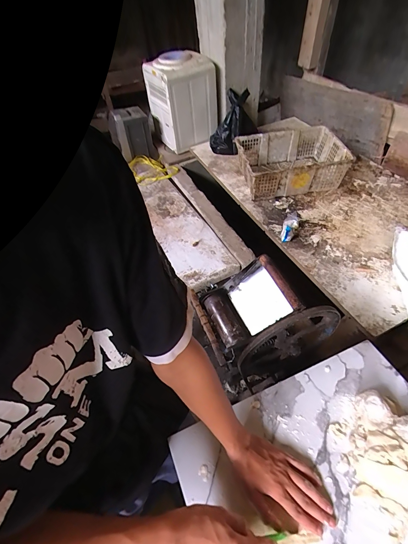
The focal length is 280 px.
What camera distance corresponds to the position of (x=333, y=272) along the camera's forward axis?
39.78 inches

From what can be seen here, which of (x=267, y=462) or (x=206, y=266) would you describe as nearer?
(x=267, y=462)

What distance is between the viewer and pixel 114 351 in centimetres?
31.3

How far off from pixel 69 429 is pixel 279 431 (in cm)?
39.2

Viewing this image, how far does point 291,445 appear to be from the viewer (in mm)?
521

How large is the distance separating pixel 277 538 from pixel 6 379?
0.458m

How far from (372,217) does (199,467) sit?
3.692ft

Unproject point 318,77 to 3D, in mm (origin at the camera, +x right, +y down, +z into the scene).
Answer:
(580, -984, 1428)

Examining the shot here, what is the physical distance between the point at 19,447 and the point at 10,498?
47 mm

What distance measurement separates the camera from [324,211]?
1208 millimetres

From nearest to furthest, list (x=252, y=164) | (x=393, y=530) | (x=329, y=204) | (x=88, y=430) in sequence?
(x=88, y=430)
(x=393, y=530)
(x=329, y=204)
(x=252, y=164)

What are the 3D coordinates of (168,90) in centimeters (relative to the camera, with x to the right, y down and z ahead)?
(-16.8, -85.6, 132.5)

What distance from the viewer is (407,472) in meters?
0.440

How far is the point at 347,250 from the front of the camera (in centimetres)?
107.3

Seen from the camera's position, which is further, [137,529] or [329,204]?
[329,204]

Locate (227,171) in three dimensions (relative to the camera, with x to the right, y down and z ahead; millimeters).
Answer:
(117, -507, 1421)

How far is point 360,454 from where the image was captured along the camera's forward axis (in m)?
0.482

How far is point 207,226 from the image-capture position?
124.3 cm

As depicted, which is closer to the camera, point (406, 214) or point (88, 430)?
point (88, 430)

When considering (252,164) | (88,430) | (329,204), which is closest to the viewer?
(88,430)

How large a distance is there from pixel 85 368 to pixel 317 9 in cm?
160.2

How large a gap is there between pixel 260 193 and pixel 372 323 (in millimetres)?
685

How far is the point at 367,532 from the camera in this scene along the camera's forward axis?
1.446 feet
